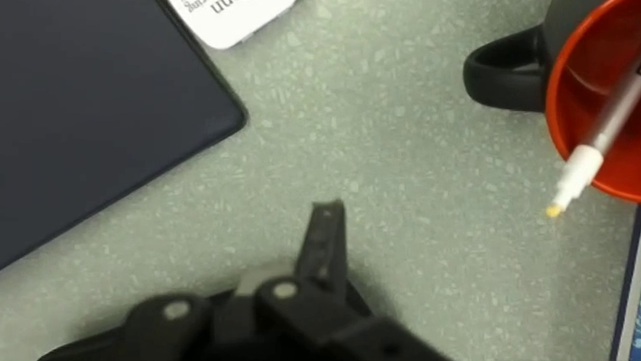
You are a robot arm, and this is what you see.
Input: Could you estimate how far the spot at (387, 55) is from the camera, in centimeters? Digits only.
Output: 30.6
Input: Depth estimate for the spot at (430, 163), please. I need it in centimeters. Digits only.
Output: 33.2
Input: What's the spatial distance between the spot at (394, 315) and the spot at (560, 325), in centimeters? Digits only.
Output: 10.2
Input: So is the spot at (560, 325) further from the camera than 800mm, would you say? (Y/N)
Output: N
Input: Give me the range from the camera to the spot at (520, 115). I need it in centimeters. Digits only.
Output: 30.7
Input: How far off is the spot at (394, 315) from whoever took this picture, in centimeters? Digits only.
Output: 39.2
